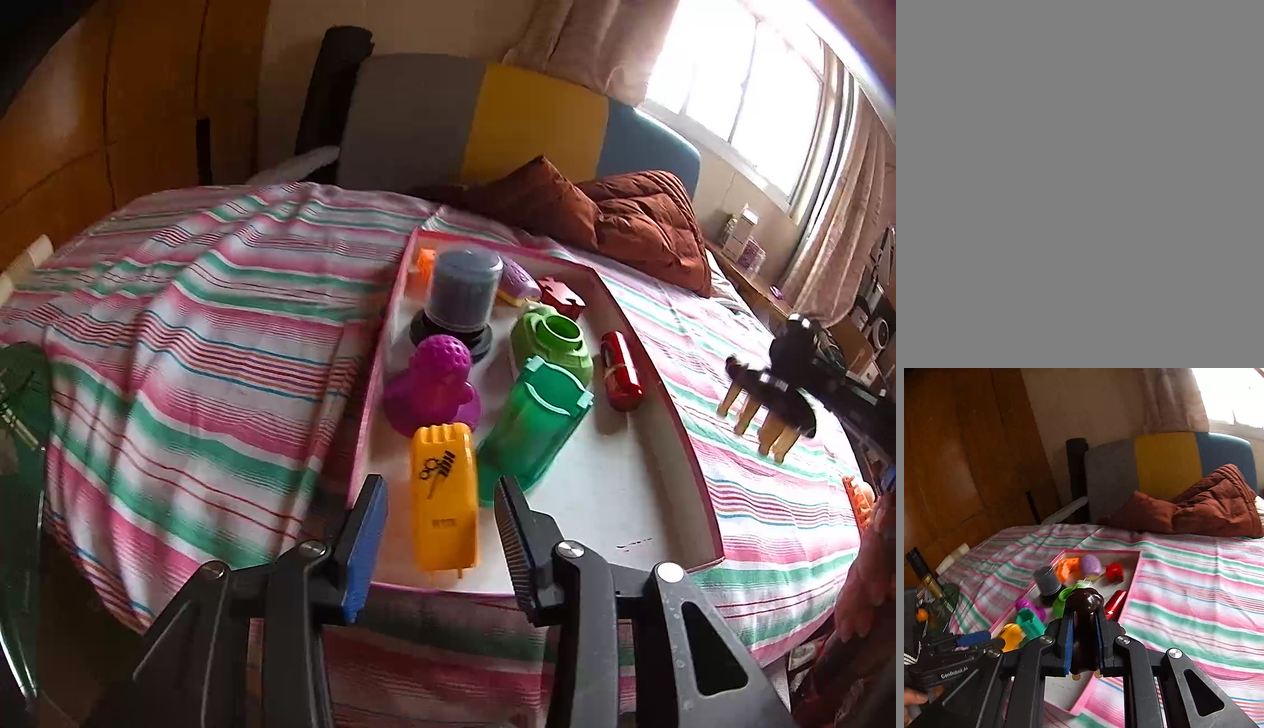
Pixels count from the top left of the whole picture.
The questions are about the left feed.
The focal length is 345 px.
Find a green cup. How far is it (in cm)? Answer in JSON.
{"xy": [535, 428], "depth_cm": 13.9}
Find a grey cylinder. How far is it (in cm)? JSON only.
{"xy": [462, 294], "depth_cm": 19.3}
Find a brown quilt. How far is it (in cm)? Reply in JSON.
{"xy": [616, 223], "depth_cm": 42.0}
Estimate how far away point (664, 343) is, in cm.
31.6
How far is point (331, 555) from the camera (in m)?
0.08
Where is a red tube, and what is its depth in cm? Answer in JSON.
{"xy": [621, 369], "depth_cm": 21.5}
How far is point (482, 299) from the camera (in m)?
0.20
